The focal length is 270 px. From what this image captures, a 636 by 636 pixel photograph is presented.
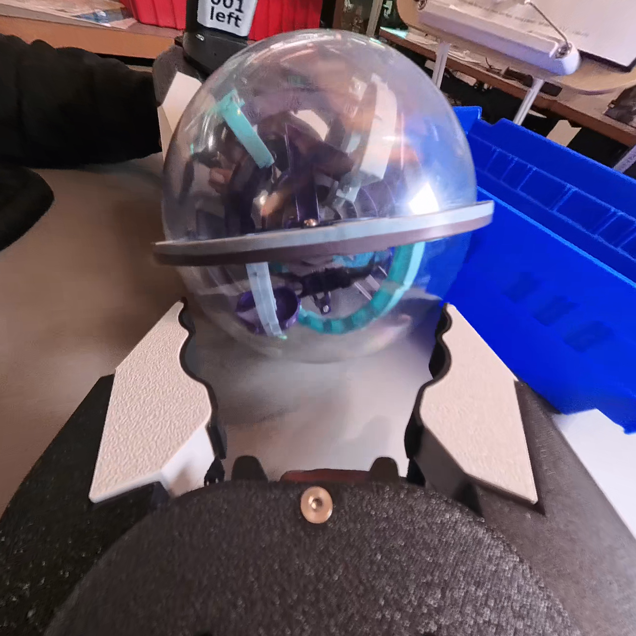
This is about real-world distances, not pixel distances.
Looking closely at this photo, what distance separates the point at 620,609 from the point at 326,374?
0.502 ft

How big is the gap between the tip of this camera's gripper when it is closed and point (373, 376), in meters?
0.081

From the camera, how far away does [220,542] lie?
0.147ft

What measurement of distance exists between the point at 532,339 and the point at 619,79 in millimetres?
284

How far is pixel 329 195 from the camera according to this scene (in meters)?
0.095

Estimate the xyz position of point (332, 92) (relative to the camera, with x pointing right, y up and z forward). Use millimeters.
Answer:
(5, 80, 94)

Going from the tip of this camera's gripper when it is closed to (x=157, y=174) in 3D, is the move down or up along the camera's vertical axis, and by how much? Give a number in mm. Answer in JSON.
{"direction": "up", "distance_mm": 145}

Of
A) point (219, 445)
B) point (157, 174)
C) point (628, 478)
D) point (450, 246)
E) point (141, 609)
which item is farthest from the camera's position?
point (157, 174)

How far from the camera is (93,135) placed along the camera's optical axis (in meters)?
0.257

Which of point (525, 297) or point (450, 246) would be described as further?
point (525, 297)

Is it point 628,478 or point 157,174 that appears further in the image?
point 157,174

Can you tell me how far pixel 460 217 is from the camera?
0.090 metres

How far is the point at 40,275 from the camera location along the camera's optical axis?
0.194 metres

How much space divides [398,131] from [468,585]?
0.391ft

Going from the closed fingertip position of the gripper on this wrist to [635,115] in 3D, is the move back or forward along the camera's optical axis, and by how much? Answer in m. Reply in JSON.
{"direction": "forward", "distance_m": 0.904}

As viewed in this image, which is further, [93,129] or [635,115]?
[635,115]

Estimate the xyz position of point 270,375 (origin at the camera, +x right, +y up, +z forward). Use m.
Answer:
(-0.032, -0.039, 0.181)

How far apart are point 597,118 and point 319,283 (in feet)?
5.301

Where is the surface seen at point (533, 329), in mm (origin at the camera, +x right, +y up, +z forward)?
(153, -8, 190)

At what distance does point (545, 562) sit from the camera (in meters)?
0.046

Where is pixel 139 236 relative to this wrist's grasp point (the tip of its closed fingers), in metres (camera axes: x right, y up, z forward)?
(-0.157, 0.057, 0.082)

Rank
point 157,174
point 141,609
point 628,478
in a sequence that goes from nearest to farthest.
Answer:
point 141,609, point 628,478, point 157,174

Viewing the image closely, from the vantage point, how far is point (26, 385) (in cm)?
15.0

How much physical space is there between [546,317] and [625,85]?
0.893 feet

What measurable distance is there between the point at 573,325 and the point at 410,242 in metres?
0.159

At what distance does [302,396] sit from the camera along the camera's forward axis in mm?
176

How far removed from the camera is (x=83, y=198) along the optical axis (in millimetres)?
251
